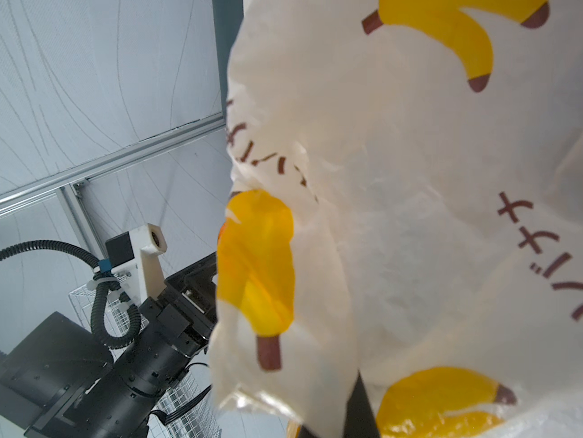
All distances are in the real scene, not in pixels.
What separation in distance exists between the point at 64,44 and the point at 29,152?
25.7cm

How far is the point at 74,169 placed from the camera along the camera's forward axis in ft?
2.537

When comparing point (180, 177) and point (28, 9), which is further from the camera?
point (180, 177)

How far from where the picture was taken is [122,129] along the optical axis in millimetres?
742

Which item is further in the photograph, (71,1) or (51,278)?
(51,278)

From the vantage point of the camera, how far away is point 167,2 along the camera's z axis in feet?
1.742

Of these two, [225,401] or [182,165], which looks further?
[182,165]

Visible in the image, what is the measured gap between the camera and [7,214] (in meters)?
0.759

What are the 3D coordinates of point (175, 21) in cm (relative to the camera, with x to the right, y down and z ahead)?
(-20.9, -34.1, 57.0)

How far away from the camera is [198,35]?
621 mm

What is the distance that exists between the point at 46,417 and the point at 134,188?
605 millimetres

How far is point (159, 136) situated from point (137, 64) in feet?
0.756

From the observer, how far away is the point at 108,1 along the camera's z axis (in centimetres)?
48.8

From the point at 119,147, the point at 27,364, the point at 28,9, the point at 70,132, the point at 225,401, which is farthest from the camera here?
the point at 119,147

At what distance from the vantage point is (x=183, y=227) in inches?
32.23

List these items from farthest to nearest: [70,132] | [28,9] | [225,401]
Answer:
[70,132] → [28,9] → [225,401]

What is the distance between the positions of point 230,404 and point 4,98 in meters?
0.679

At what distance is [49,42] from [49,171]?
0.330m

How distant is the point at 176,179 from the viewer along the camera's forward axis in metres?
0.844

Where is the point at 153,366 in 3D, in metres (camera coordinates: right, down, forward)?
(-0.124, 0.126, 0.310)

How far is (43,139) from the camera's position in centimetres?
65.9

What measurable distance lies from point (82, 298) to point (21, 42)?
1.533ft

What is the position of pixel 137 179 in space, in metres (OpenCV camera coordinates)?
(-0.383, -0.097, 0.827)
